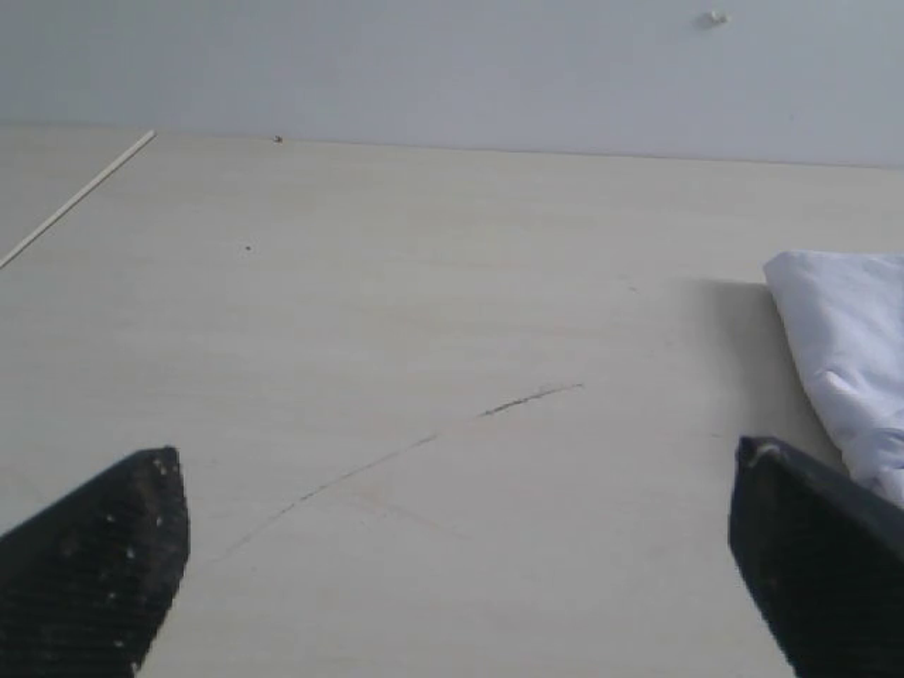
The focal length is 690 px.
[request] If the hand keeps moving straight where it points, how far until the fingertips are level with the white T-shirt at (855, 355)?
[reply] About 24.3 cm
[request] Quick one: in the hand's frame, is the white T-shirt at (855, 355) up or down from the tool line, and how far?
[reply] Down 8.4 cm
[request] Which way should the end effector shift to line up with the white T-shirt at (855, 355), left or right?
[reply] Right
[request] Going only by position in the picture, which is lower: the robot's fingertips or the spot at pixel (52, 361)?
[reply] The robot's fingertips
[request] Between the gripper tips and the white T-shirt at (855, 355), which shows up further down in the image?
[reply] The gripper tips
